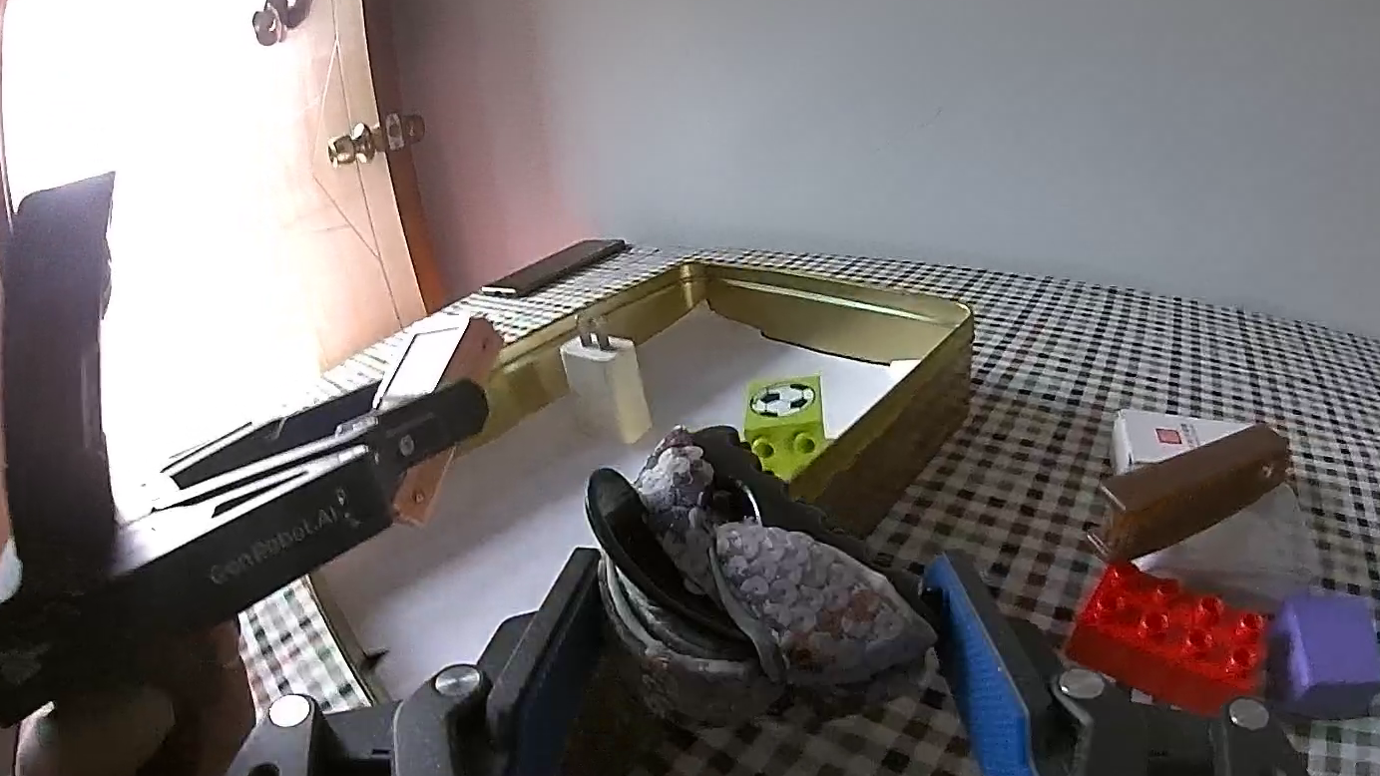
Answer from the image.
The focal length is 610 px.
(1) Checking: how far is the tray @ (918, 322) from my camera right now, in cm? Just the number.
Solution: 30.0
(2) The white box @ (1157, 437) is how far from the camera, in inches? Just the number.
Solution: 8.3
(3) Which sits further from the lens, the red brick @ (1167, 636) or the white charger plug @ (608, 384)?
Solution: white charger plug
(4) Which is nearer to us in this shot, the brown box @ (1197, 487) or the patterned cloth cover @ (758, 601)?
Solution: patterned cloth cover
